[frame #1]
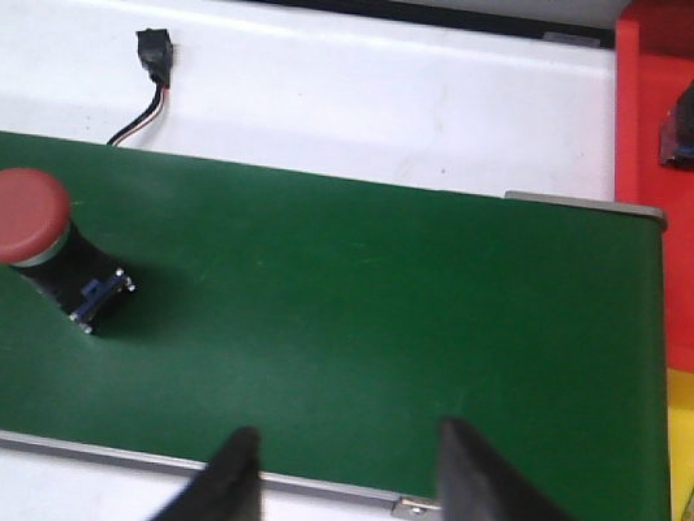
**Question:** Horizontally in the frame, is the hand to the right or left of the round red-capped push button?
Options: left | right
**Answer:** right

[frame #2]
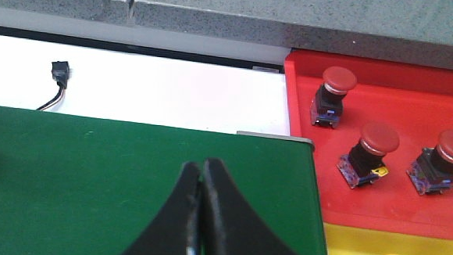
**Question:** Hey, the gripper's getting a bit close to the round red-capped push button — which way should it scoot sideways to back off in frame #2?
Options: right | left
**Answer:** left

